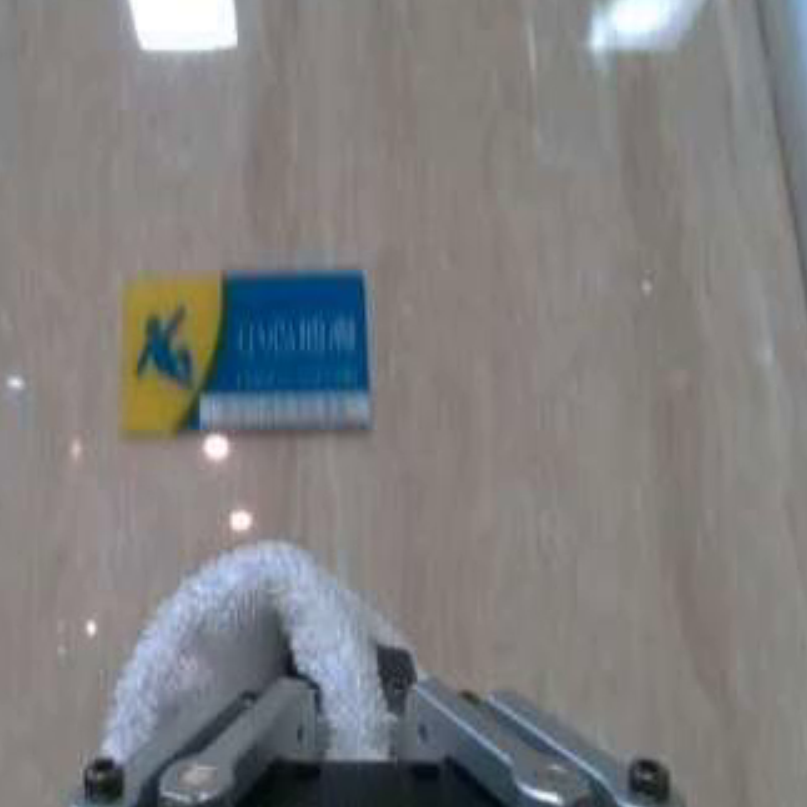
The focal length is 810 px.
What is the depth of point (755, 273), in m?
0.428
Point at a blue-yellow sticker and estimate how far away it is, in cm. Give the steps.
Location: (228, 351)
Endpoints: (124, 355), (366, 348)
Size in the image = sqrt((366 - 124)^2 + (355 - 348)^2) = 242 px
Physical size: about 12.3 cm
Depth = focal length * physical size / size in the image = 810 * 12.3 / 242 = 41.2 cm
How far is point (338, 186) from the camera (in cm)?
43.5
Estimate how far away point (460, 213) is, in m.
0.433
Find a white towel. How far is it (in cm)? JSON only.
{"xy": [261, 608], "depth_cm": 18.9}
